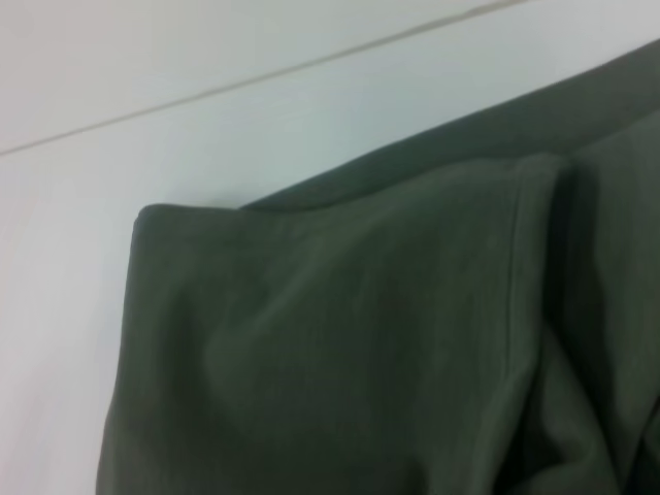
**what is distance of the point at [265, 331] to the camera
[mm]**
279mm.

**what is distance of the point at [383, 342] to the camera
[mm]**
256mm.

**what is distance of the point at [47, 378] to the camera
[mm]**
377mm.

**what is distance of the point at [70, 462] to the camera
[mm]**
341mm.

